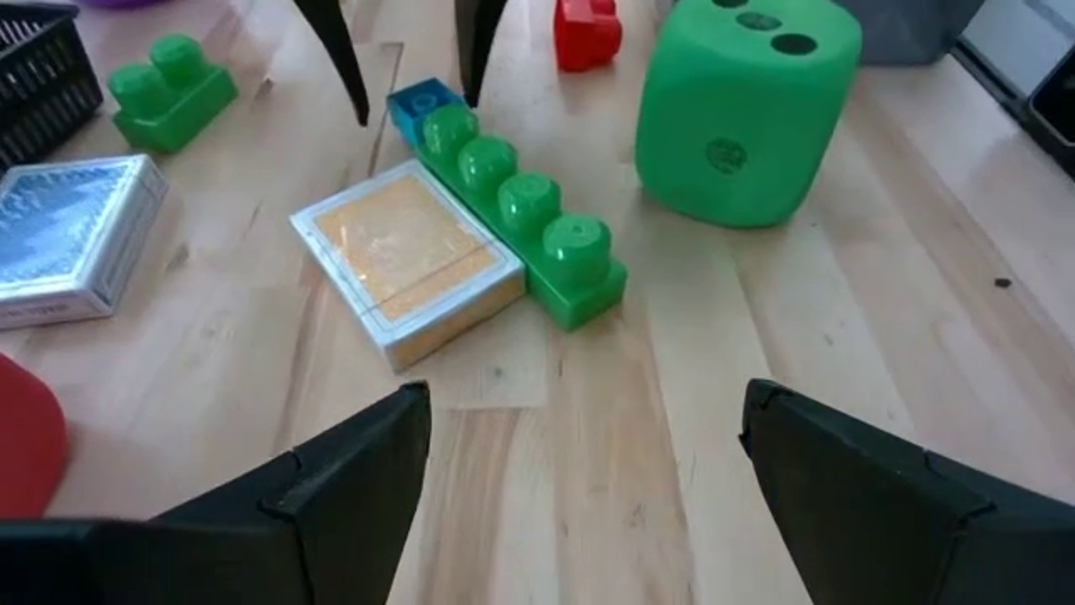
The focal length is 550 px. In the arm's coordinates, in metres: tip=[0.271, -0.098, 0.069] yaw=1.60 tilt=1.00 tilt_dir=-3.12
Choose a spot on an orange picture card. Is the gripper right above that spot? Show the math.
Orange picture card: at (424, 271)
Going straight down, the gripper lands at: (574, 529)
Error right in the picture: about -0.058 m
Error up in the picture: about 0.095 m
Picture right, in the arm's axes = (cos(yaw), sin(yaw)) = (cos(1.60), sin(1.60)) = (-0.029, 1.000)
Picture up, in the arm's axes = (-sin(yaw), cos(yaw)) = (-1.000, -0.029)
Move = error right * picture right + error up * picture up = -0.058 * (-0.029, 1.000) + 0.095 * (-1.000, -0.029) = (-0.093, -0.061) m
New position = tip + move = (0.271, -0.098) + (-0.093, -0.061) = (0.178, -0.159) m
Distance to move = sqrt((-0.093)^2 + (-0.061)^2) = 0.111 m
Lined up (within 0.02 m)? 0.111 >= 0.02, so no
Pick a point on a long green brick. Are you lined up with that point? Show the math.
Long green brick: at (561, 241)
Going straight down, the gripper lands at: (574, 529)
Error right in the picture: about -0.002 m
Error up in the picture: about 0.093 m
Picture right, in the arm's axes = (cos(yaw), sin(yaw)) = (cos(1.60), sin(1.60)) = (-0.029, 1.000)
Picture up, in the arm's axes = (-sin(yaw), cos(yaw)) = (-1.000, -0.029)
Move = error right * picture right + error up * picture up = -0.002 * (-0.029, 1.000) + 0.093 * (-1.000, -0.029) = (-0.093, -0.005) m
New position = tip + move = (0.271, -0.098) + (-0.093, -0.005) = (0.178, -0.103) m
Distance to move = sqrt((-0.093)^2 + (-0.005)^2) = 0.093 m
Lined up (within 0.02 m)? 0.093 >= 0.02, so no
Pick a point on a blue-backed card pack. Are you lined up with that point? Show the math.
Blue-backed card pack: at (79, 207)
Going straight down, the gripper lands at: (574, 529)
Error right in the picture: about -0.225 m
Error up in the picture: about 0.139 m
Picture right, in the arm's axes = (cos(yaw), sin(yaw)) = (cos(1.60), sin(1.60)) = (-0.029, 1.000)
Picture up, in the arm's axes = (-sin(yaw), cos(yaw)) = (-1.000, -0.029)
Move = error right * picture right + error up * picture up = -0.225 * (-0.029, 1.000) + 0.139 * (-1.000, -0.029) = (-0.132, -0.229) m
New position = tip + move = (0.271, -0.098) + (-0.132, -0.229) = (0.139, -0.327) m
Distance to move = sqrt((-0.132)^2 + (-0.229)^2) = 0.264 m
Lined up (within 0.02 m)? 0.264 >= 0.02, so no
